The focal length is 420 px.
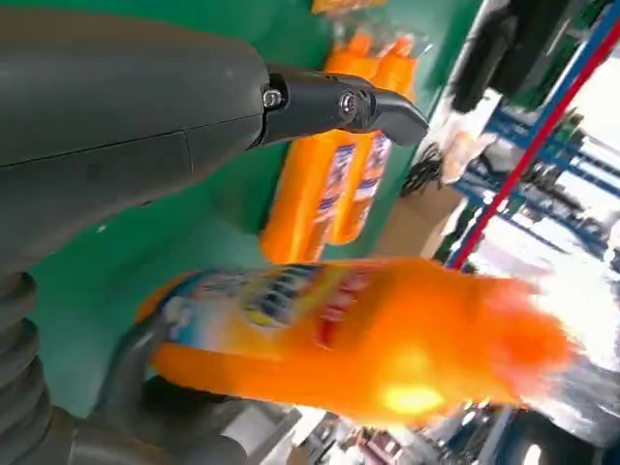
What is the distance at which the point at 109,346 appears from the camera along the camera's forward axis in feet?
1.409

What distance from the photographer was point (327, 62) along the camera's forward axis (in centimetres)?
43.8

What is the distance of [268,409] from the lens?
60.72 inches

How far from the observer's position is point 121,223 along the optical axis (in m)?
0.352
